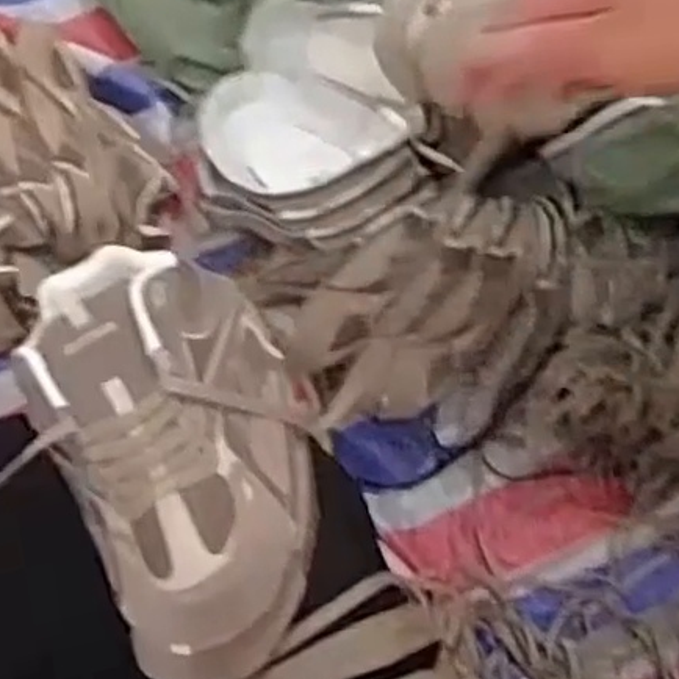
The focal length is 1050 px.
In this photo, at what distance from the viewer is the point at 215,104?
42.41 inches

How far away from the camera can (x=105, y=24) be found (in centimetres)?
111.0

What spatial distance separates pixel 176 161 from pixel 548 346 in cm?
41.8

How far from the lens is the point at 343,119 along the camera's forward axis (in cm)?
102.7

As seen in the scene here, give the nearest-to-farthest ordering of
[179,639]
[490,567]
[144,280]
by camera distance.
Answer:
[179,639]
[144,280]
[490,567]

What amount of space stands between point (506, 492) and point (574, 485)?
62 mm

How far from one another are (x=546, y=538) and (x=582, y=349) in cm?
17.8

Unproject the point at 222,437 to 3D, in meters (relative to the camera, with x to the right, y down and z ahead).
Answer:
(-0.064, 0.053, 0.566)

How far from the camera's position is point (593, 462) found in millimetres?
972

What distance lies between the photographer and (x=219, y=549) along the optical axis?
0.533m

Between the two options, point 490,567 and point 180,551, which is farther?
point 490,567

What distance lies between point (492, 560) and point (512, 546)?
0.024 metres

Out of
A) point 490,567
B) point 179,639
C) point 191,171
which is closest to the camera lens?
point 179,639

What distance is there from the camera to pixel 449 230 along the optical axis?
0.906m

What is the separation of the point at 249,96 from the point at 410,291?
306 millimetres

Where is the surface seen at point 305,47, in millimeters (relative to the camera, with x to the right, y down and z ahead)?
(-35, -297, 1083)

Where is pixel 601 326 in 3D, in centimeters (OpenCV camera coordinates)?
(22.3, -1.1, 91.4)

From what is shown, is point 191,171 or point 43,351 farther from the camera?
point 191,171

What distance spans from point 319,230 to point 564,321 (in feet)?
0.725

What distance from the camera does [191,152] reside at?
1054 mm

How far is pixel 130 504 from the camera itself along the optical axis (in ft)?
1.816

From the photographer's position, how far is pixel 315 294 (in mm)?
909
